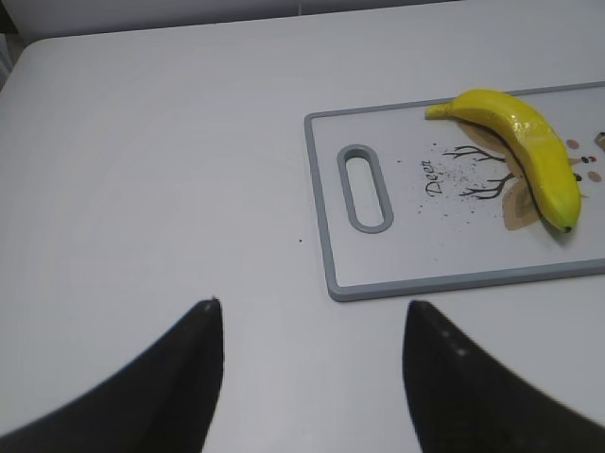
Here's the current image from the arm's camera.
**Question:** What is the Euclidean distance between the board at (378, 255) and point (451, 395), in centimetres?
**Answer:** 30.5 centimetres

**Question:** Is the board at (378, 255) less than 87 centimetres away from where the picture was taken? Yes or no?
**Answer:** yes

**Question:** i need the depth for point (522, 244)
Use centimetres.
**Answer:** 39.1 centimetres

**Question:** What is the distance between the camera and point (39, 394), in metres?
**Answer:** 0.337 metres

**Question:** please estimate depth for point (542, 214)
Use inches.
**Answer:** 16.0 inches

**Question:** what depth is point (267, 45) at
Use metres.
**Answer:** 0.605 metres

